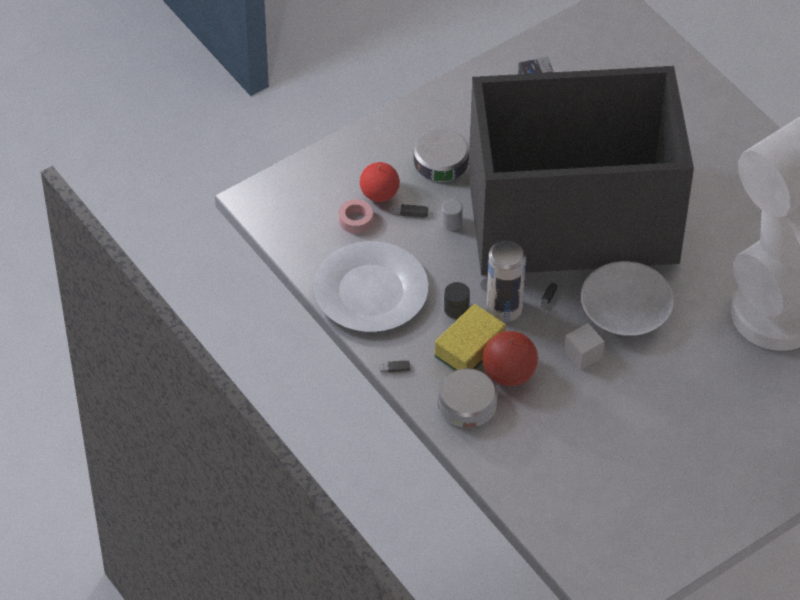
Straight-line distance, the can at 506,280 to the plug at 395,366? Tell me briefly. I get 0.20 meters.
Straight-line distance, point 362,384 to the bowl at 627,298? Tell me briefly. I get 1.05 meters.
Straight-line distance, point 527,244 to point 623,164? Tell me briefly. I get 0.26 meters.
Straight-line distance, point 423,492 to point 655,148? Tell me briefly. I get 0.97 meters.
Straight-line distance, point 641,222 to point 618,303? Tell me briefly. I get 0.13 meters.
camera to point 618,303 distance pls
Tell me briefly. It's about 3.85 meters away.
Point 641,222 is how far from the camera? Tell me briefly. Point 641,222 sits about 3.81 meters away.
